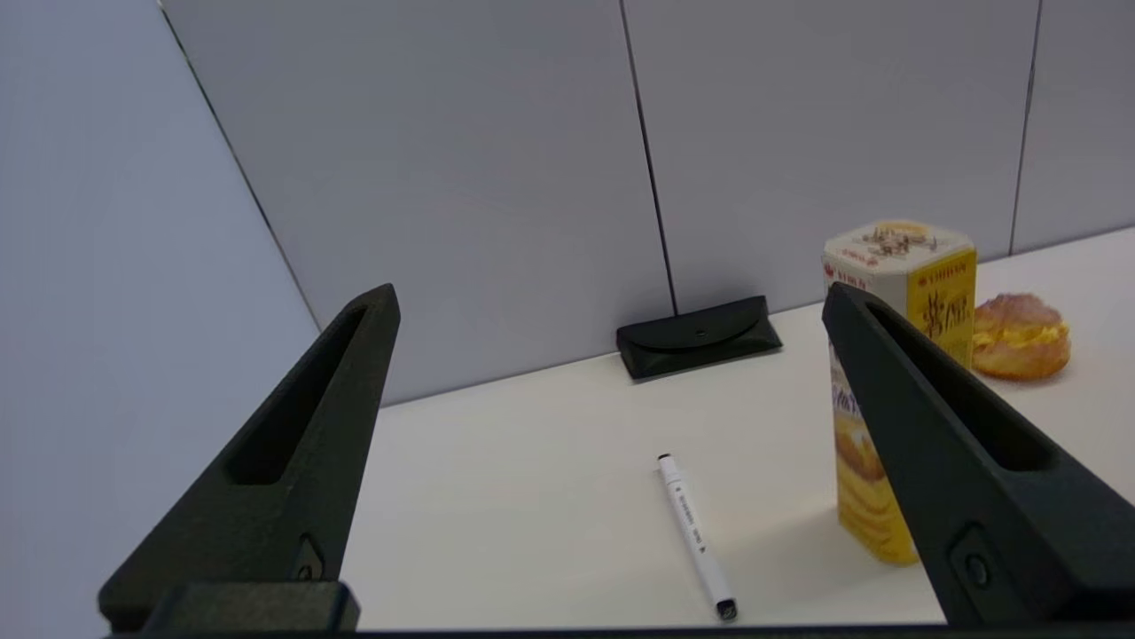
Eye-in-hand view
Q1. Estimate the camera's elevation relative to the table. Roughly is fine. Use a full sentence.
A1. The camera is 34 cm above the table.

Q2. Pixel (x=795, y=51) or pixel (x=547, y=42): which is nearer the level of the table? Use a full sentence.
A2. The one that's lower is pixel (x=795, y=51).

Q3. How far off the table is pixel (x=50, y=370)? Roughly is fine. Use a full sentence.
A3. Relative to the table, the height of pixel (x=50, y=370) is 25 cm.

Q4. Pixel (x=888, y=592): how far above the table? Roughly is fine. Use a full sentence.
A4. Measured up from the table, pixel (x=888, y=592) is at 0 cm.

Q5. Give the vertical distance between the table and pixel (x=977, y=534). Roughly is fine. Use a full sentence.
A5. Pixel (x=977, y=534) is 28 cm above the table.

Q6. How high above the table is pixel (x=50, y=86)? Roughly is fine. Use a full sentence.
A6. Measured up from the table, pixel (x=50, y=86) is at 40 cm.

